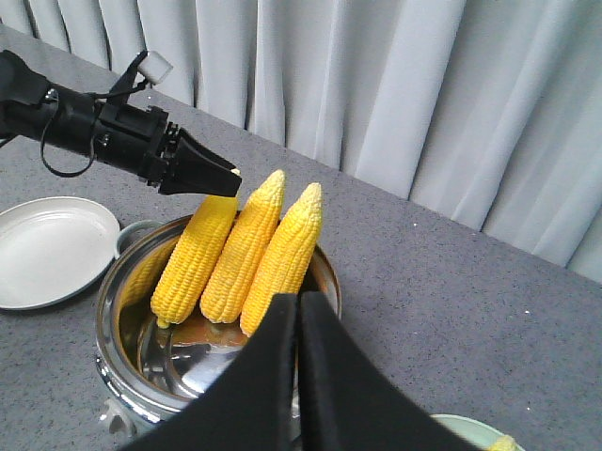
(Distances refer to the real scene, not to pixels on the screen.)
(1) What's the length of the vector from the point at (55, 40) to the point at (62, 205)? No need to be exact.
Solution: 0.59 m
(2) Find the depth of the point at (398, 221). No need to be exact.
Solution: 0.75 m
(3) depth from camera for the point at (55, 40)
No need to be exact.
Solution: 1.08 m
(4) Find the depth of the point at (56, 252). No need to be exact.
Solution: 0.65 m
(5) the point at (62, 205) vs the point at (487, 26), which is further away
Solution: the point at (62, 205)
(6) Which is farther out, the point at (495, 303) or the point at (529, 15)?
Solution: the point at (495, 303)
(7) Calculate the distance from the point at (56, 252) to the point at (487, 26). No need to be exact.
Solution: 0.64 m
